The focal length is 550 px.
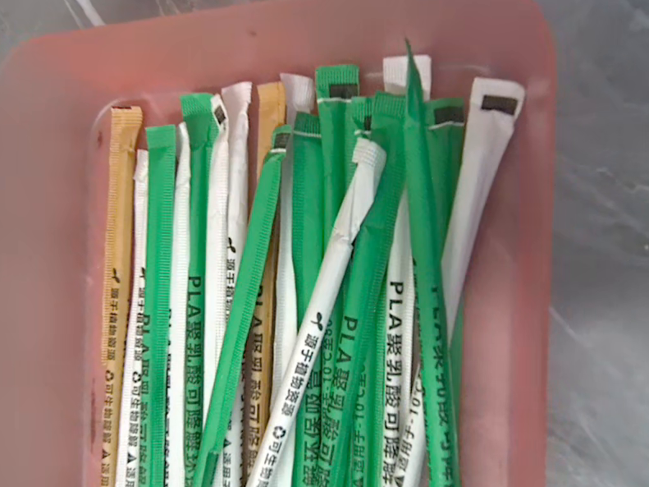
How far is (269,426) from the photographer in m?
0.180

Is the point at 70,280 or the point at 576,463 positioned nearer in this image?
the point at 576,463

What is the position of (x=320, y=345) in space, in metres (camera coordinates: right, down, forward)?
(-0.002, 0.031, 0.176)

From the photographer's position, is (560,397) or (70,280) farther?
(70,280)

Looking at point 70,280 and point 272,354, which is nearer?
point 272,354

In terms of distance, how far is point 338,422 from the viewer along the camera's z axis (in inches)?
6.84

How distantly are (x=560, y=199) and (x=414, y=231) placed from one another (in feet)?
0.148

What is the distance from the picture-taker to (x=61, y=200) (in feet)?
0.727

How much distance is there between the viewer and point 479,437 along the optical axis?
0.567 feet

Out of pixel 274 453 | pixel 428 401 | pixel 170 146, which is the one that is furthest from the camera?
pixel 170 146

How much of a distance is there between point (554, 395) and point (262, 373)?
0.094 m

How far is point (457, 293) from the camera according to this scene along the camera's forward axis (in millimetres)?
169

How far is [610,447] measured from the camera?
160 millimetres

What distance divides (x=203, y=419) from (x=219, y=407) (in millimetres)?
18

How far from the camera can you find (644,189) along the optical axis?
161 millimetres

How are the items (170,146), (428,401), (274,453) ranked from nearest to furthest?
(428,401) → (274,453) → (170,146)

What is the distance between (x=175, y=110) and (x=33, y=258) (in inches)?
3.00

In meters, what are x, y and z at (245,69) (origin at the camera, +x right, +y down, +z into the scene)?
(-0.027, -0.055, 0.192)

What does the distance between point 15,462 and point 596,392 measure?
0.666 ft

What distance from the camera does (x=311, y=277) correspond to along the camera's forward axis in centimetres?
18.5

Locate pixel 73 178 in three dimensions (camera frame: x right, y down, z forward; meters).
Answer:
(-0.103, -0.024, 0.226)

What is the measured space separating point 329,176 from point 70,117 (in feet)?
0.366

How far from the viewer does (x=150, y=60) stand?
19.3 cm
